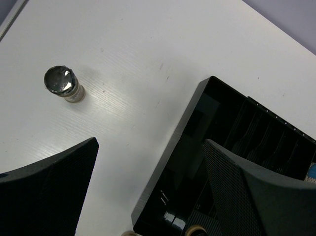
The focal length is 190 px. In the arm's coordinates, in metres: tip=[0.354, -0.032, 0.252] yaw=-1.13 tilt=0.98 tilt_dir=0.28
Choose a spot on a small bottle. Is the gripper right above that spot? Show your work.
Small bottle: at (65, 84)
Where the gripper would land: (127, 137)
Error right in the image ≈ -0.094 m
Error up in the image ≈ 0.073 m
Image right, in the arm's axes = (cos(yaw), sin(yaw)) = (cos(-1.13), sin(-1.13)) = (0.427, -0.904)
Image up, in the arm's axes = (-sin(yaw), cos(yaw)) = (0.904, 0.427)
Move = error right · image right + error up · image up = -0.094 · (0.427, -0.904) + 0.073 · (0.904, 0.427) = (0.026, 0.116) m
Goal = tip + move = (0.354, -0.032) + (0.026, 0.116) = (0.380, 0.084) m
Length of the move = √(0.026² + 0.116²) = 0.119 m
Lined up (within 0.02 m)? 0.119 ≥ 0.02, so no
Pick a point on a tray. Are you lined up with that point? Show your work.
Tray: at (232, 143)
Where the gripper would land: (127, 137)
Error right in the image ≈ 0.224 m
Error up in the image ≈ -0.013 m
Image right, in the arm's axes = (cos(yaw), sin(yaw)) = (cos(-1.13), sin(-1.13)) = (0.427, -0.904)
Image up, in the arm's axes = (-sin(yaw), cos(yaw)) = (0.904, 0.427)
Move = error right · image right + error up · image up = 0.224 · (0.427, -0.904) + (-0.013) · (0.904, 0.427) = (0.084, -0.208) m
Goal = tip + move = (0.354, -0.032) + (0.084, -0.208) = (0.438, -0.240) m
Length of the move = √(0.084² + (-0.208)²) = 0.224 m
Lined up (within 0.02 m)? 0.224 ≥ 0.02, so no
